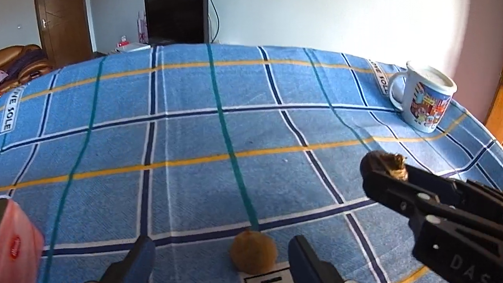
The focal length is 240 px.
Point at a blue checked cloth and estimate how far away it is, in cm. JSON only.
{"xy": [185, 145], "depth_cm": 23.1}
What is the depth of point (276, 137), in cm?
24.3
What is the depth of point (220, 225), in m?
0.165
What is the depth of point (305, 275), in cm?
8.7
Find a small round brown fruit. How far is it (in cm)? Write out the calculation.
Pixel: (252, 251)
Edges: (232, 244), (275, 261)
Size in pixels = sqrt((275 - 232)^2 + (261 - 244)^2) = 46 px
Real size ≈ 2.7 cm
Depth = focal length * real size / size in pixels = 240 * 2.7 / 46 = 14.1 cm
